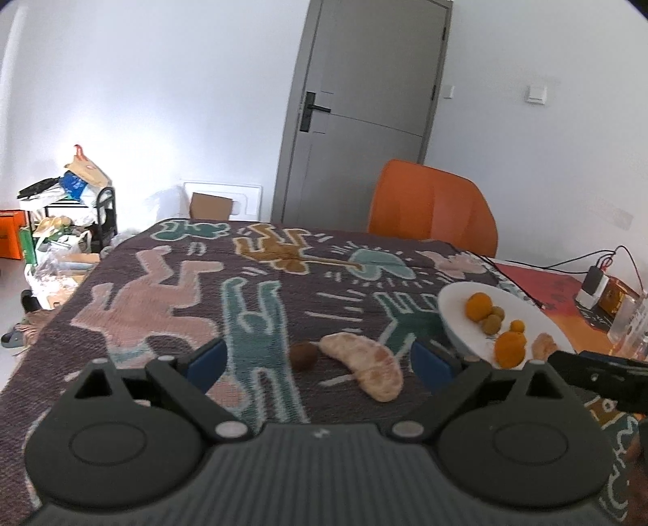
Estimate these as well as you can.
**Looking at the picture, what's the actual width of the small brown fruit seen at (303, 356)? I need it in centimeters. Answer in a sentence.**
To fit around the small brown fruit seen at (303, 356), the fingers should spread 2.6 centimeters.

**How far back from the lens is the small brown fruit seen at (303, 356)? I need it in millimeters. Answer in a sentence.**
From the lens, the small brown fruit seen at (303, 356) is about 253 millimeters away.

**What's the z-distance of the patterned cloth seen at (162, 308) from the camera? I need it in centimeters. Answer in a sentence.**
The estimated depth of the patterned cloth seen at (162, 308) from the camera is 28.3 centimeters.

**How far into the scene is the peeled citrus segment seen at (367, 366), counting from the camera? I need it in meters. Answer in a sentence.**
The estimated depth of the peeled citrus segment seen at (367, 366) from the camera is 0.254 meters.

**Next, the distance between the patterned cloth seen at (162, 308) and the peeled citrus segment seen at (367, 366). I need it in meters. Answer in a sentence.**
The straight-line distance between the patterned cloth seen at (162, 308) and the peeled citrus segment seen at (367, 366) is 0.213 meters.

